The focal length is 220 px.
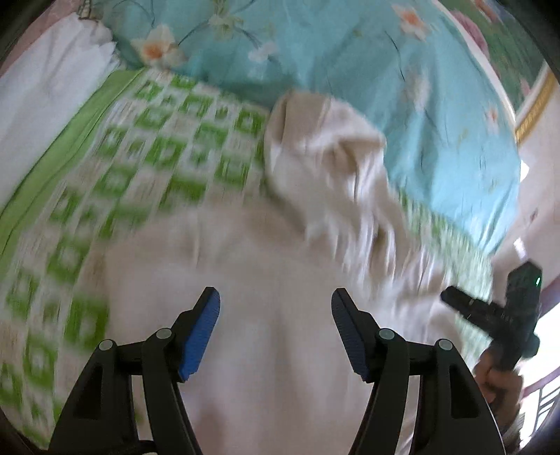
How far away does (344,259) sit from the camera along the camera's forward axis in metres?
0.227

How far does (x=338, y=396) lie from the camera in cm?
16.0

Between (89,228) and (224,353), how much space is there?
0.159 m

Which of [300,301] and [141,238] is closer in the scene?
[141,238]

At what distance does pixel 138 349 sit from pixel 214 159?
0.208m

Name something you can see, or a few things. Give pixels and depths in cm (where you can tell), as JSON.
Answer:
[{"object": "white cloth", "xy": [46, 91]}, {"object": "green-and-white checked sheet", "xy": [146, 151], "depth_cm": 19.3}]

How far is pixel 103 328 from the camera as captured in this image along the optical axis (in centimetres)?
11.2

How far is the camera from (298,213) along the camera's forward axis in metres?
0.242

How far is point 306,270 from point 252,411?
0.141 meters

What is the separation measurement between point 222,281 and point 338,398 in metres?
0.159

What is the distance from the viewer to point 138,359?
0.198 feet

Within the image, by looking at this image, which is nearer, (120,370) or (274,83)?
(120,370)

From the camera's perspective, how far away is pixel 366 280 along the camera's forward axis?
252 mm

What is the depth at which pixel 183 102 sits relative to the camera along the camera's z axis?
229mm

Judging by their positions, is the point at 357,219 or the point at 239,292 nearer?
the point at 239,292

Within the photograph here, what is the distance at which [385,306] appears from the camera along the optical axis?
249 mm

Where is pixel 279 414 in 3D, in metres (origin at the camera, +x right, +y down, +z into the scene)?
(0.003, 0.145, 0.131)

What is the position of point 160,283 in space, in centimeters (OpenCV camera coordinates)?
(-8.0, 3.3, 13.3)
